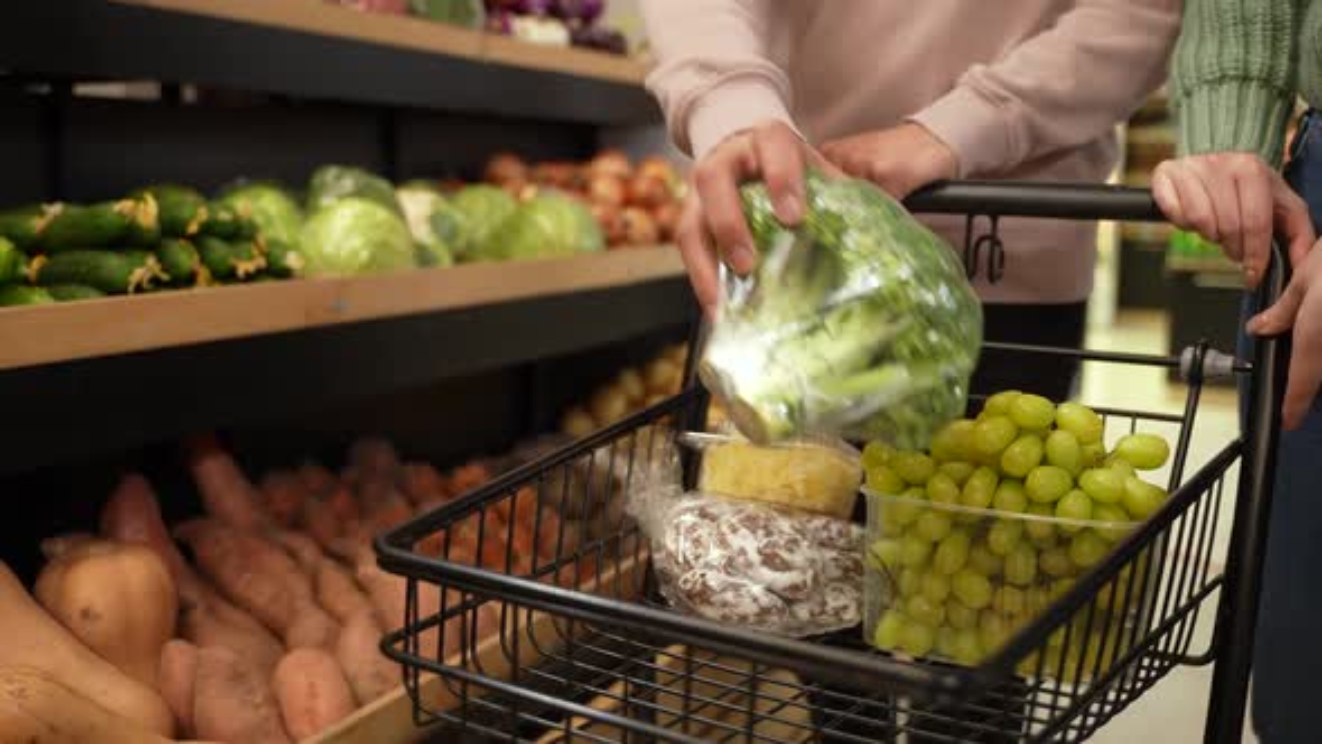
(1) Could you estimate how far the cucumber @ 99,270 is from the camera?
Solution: 205.2 centimetres
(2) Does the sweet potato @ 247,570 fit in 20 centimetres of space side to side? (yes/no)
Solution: Yes
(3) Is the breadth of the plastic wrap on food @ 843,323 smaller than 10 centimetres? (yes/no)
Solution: No
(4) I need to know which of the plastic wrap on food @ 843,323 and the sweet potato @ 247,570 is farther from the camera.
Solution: The sweet potato
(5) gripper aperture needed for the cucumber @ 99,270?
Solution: 3.8 centimetres
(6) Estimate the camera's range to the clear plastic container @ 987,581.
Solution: 117.5 centimetres
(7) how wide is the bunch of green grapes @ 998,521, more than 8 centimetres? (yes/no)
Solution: Yes
